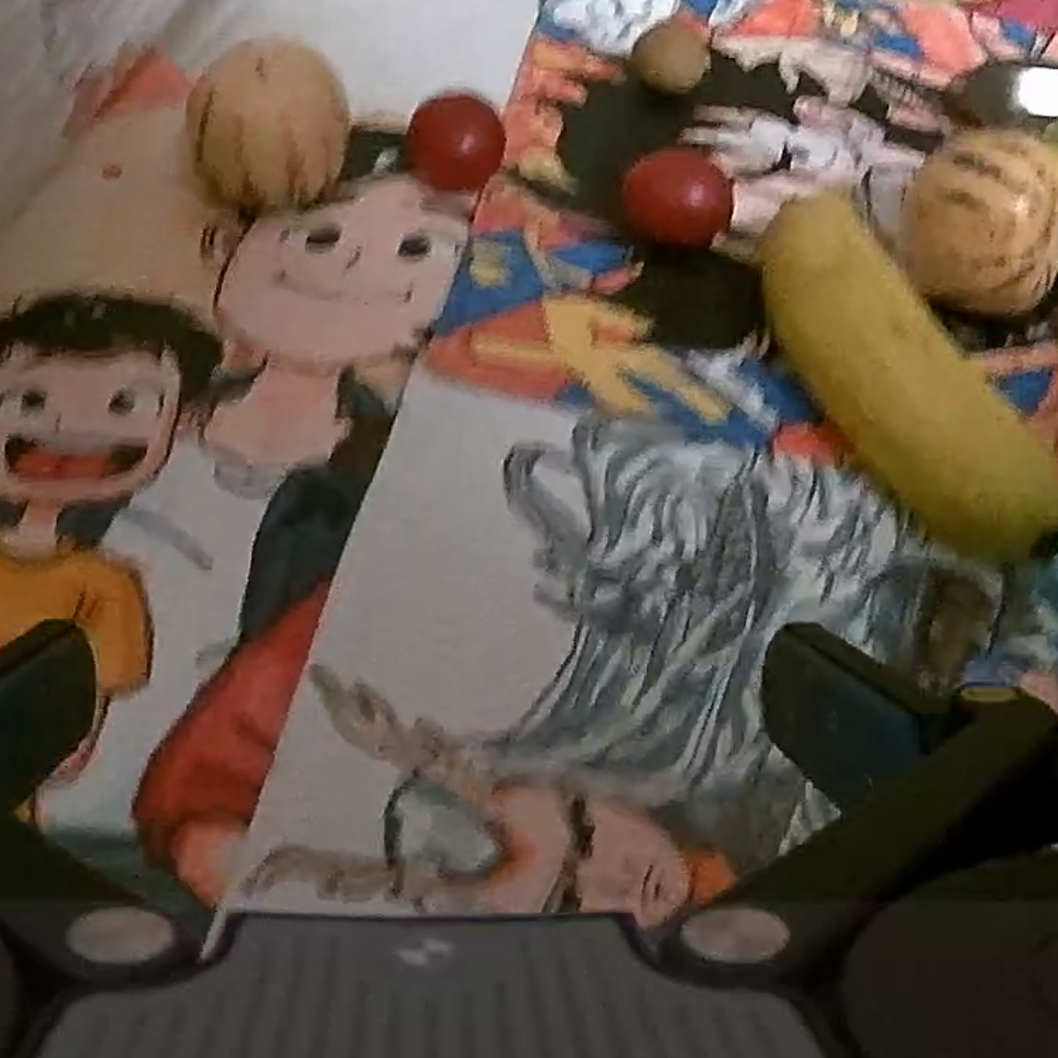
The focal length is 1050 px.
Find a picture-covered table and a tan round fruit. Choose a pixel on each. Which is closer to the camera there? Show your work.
Picture-covered table: at (418, 516), depth ≈ 23.1 cm
Tan round fruit: at (267, 119), depth ≈ 30.0 cm
Comparison: 23.1 < 30.0
Closer to the camera: picture-covered table
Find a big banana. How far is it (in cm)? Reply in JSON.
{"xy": [907, 372], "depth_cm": 23.0}
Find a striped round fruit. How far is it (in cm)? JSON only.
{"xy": [983, 218], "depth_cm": 25.6}
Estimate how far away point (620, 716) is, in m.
0.195
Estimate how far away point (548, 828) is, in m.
0.179
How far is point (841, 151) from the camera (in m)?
0.348
